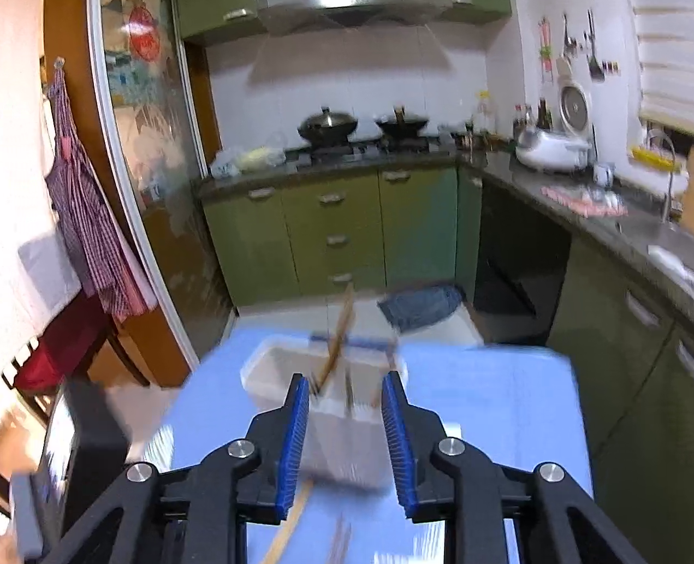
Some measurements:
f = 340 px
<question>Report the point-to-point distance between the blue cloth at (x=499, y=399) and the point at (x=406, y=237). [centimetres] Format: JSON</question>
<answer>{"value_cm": 138}</answer>
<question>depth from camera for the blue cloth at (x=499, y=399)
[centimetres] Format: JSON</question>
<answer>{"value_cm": 41}</answer>
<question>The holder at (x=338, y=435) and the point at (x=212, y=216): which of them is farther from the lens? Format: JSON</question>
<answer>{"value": "point at (x=212, y=216)"}</answer>
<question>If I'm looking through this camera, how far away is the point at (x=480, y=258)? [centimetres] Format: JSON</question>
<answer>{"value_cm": 147}</answer>
